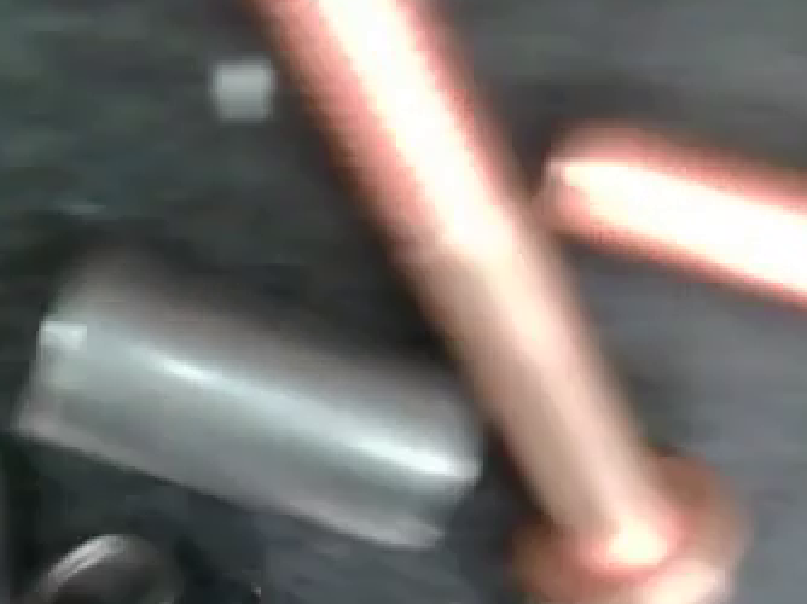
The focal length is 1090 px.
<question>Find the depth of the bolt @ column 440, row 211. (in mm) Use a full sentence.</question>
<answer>Along the camera's viewing axis, the bolt @ column 440, row 211 is 83 mm out.</answer>
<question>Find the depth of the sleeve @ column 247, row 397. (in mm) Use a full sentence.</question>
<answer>Along the camera's viewing axis, the sleeve @ column 247, row 397 is 88 mm out.</answer>
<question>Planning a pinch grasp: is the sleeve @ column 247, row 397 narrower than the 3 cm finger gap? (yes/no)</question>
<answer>yes</answer>
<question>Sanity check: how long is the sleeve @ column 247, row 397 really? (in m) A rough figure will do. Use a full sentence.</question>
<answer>End to end, the sleeve @ column 247, row 397 spans about 0.04 m.</answer>
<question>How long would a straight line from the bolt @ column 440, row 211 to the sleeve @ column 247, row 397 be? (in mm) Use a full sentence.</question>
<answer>Between the bolt @ column 440, row 211 and the sleeve @ column 247, row 397, the distance is 21 mm.</answer>
